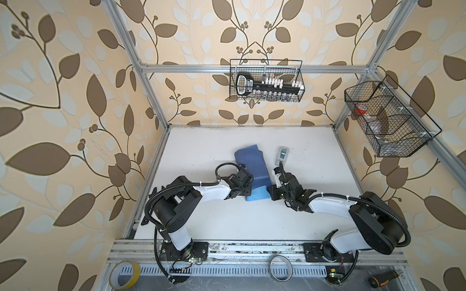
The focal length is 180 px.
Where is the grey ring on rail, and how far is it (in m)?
(281, 268), 0.722 m
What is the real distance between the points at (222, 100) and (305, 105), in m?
0.52
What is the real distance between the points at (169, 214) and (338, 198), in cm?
49.2
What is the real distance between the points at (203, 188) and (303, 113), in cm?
90.2
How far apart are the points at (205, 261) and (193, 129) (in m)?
0.79
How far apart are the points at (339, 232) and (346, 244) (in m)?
0.06
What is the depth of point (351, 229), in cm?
57.1
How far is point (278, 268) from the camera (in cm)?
72.1
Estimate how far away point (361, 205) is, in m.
0.49
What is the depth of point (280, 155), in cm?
103.5
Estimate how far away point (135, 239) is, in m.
0.80
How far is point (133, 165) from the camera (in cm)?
92.1
